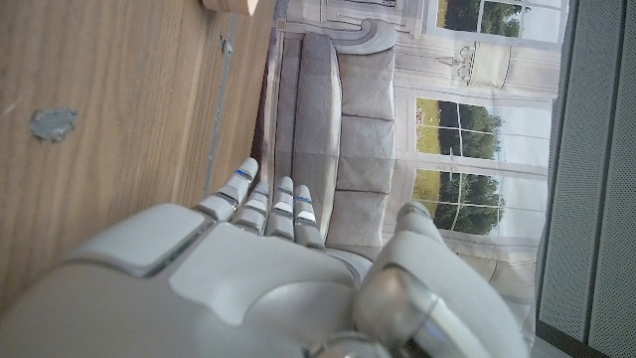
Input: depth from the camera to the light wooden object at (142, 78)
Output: approximately 17 centimetres
